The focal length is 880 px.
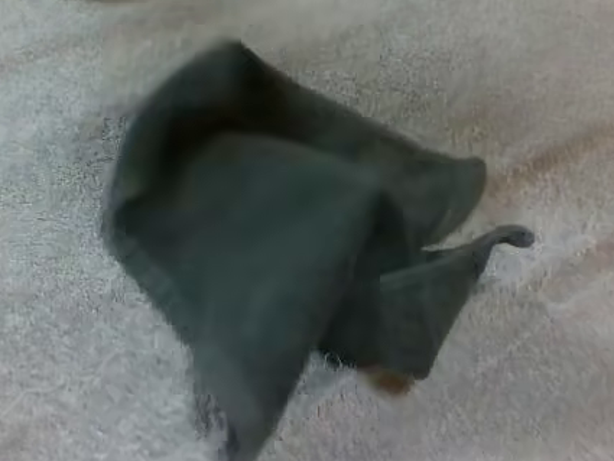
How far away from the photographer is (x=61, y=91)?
43.8cm

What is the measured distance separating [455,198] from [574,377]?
10.5 cm

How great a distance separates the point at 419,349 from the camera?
1.321ft

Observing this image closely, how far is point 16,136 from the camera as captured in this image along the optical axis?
1.368ft

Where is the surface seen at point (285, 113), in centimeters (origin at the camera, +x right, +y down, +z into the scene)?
(-1.1, -6.1, 45.7)

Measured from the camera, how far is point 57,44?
0.452 meters

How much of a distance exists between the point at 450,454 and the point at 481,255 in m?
0.105

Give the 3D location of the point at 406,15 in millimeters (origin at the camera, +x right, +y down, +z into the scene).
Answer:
(61, -132, 537)

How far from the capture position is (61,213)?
40.1 cm

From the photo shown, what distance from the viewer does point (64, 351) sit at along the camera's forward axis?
368 mm

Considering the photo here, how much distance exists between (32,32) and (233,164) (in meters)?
0.129

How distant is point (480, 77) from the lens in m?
0.522

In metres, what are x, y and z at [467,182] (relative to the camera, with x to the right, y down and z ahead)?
(0.085, -0.025, 0.466)

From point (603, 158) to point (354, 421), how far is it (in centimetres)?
23.3

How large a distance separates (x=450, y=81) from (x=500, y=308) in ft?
0.489

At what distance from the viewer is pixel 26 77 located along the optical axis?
43.6 centimetres

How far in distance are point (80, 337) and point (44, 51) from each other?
0.160 meters

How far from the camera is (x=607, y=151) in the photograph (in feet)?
1.686
